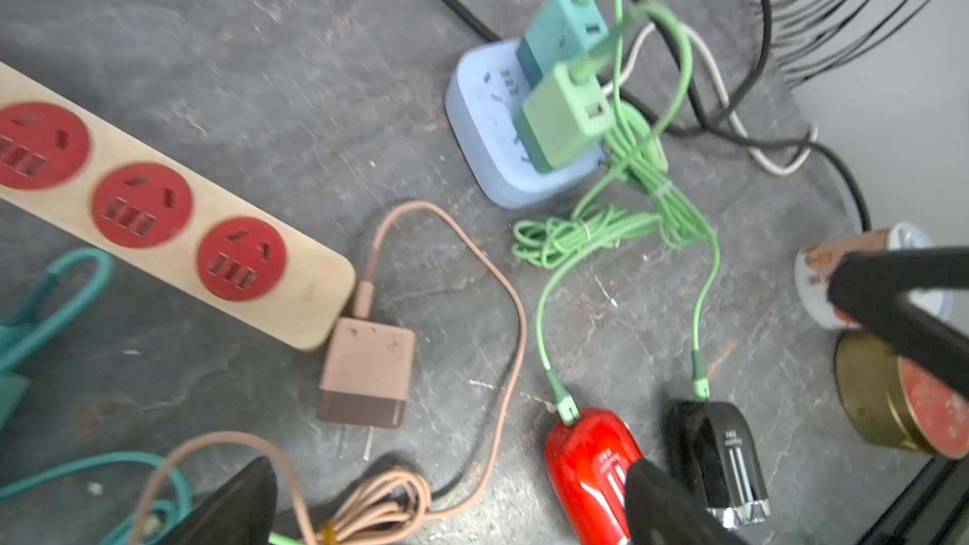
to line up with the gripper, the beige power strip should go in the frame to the right.
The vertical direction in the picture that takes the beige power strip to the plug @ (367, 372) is down.
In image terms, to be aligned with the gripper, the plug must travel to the right.
